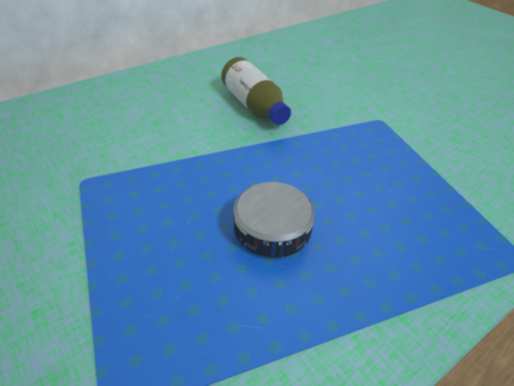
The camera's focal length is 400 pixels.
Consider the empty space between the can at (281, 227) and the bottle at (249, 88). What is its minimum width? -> 136 millimetres
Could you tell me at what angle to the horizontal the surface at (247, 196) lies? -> 1°
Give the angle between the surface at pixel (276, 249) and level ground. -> 90°
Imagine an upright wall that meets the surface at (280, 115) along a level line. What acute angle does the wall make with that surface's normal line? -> 90°
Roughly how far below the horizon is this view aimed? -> 44°
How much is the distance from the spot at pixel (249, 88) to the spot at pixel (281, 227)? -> 258 millimetres
